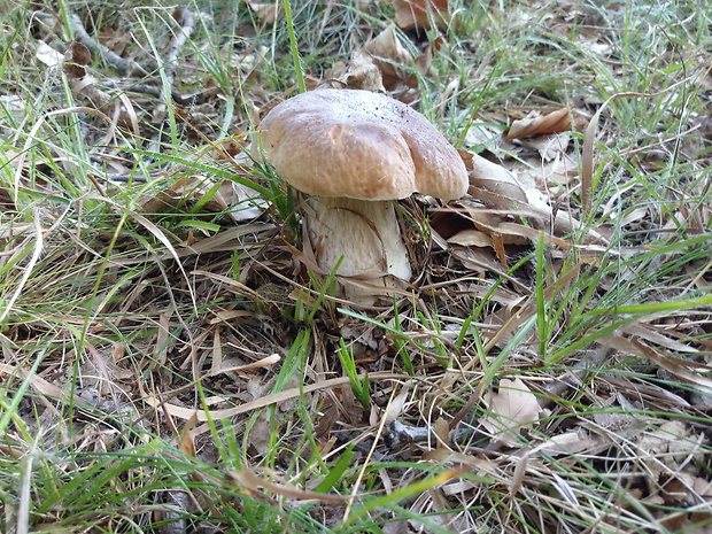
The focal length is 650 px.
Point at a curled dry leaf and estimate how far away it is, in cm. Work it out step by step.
Location: (541, 124)
Opposite edges: (504, 134), (570, 118)
Size in the image = √((570 − 504)² + (134 − 118)²) = 68 px
Actual size ≈ 5.3 cm
Depth = focal length × actual size ÷ size in the image = 650 × 5.3 ÷ 68 = 50.7 cm
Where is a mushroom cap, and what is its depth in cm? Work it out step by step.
Location: (358, 148)
Opposite edges: (260, 128), (466, 171)
Size in the image = √((466 − 260)² + (171 − 128)²) = 210 px
Actual size ≈ 10.8 cm
Depth = focal length × actual size ÷ size in the image = 650 × 10.8 ÷ 210 = 33.4 cm
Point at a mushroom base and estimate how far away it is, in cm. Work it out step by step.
Location: (358, 242)
Opposite edges: (309, 199), (408, 280)
Size in the image = √((408 − 309)² + (280 − 199)²) = 128 px
Actual size ≈ 7.4 cm
Depth = focal length × actual size ÷ size in the image = 650 × 7.4 ÷ 128 = 37.6 cm
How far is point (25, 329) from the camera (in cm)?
35.0
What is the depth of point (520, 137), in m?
0.518
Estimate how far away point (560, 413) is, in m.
0.321
